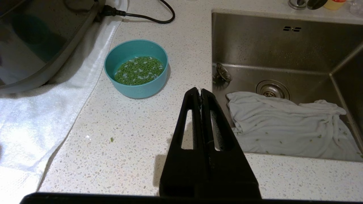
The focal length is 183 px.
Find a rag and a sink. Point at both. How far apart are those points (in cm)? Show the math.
Rag: pixel (288, 127), depth: about 55.8 cm
Sink: pixel (286, 51), depth: about 58.9 cm
Offset across the image: about 24.4 cm
Depth offset = 58.9 - 55.8 = 3.1 cm
Distance = sqrt(offset across the image^2 + depth offset^2) = sqrt(24.4^2 + 3.1^2) = 24.6 cm
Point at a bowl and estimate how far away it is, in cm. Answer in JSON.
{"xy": [136, 68], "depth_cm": 36.3}
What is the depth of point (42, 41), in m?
0.268
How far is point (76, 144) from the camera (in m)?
0.304
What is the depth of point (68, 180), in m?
0.277
